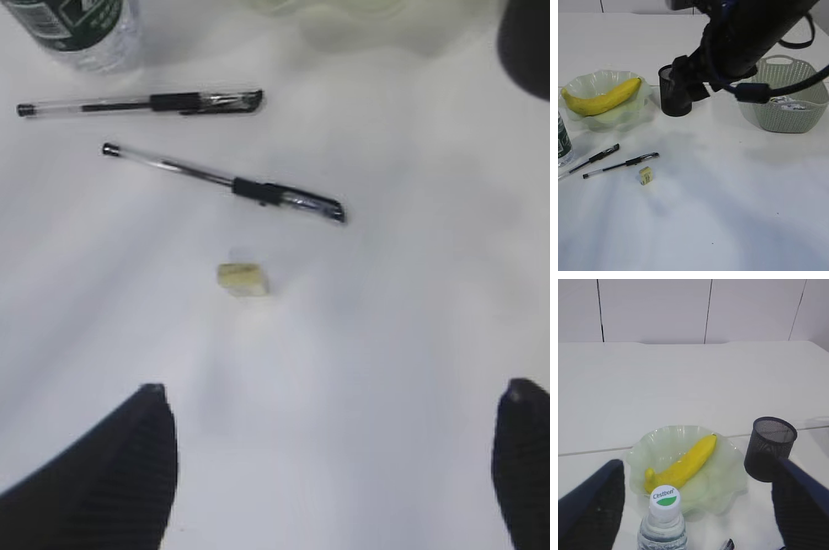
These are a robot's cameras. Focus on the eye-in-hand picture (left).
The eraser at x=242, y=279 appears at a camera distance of 0.319 m.
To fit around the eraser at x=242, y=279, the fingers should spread 0.026 m.
